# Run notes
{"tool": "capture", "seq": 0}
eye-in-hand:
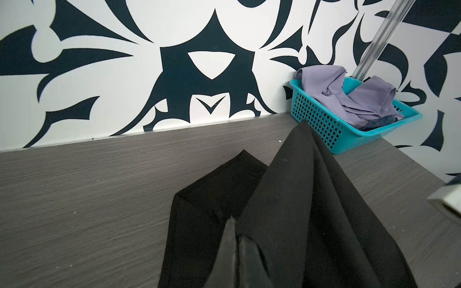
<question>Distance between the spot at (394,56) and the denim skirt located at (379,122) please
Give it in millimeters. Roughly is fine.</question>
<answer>325 mm</answer>
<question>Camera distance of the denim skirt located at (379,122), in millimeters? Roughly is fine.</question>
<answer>407 mm</answer>
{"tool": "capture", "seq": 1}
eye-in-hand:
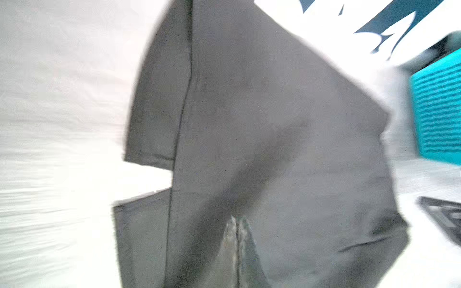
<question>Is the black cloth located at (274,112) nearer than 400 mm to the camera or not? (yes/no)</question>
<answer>yes</answer>
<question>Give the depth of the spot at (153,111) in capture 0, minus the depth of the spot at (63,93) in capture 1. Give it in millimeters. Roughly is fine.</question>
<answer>266 mm</answer>
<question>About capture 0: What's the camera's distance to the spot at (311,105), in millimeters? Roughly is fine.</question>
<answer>459 mm</answer>
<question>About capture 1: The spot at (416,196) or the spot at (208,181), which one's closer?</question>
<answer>the spot at (208,181)</answer>
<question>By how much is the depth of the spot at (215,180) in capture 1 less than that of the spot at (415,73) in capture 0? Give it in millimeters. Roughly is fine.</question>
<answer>323 mm</answer>
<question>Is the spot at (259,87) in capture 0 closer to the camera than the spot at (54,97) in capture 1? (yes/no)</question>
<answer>no</answer>
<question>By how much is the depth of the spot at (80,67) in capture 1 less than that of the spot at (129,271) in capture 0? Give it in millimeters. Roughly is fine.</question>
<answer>63 mm</answer>
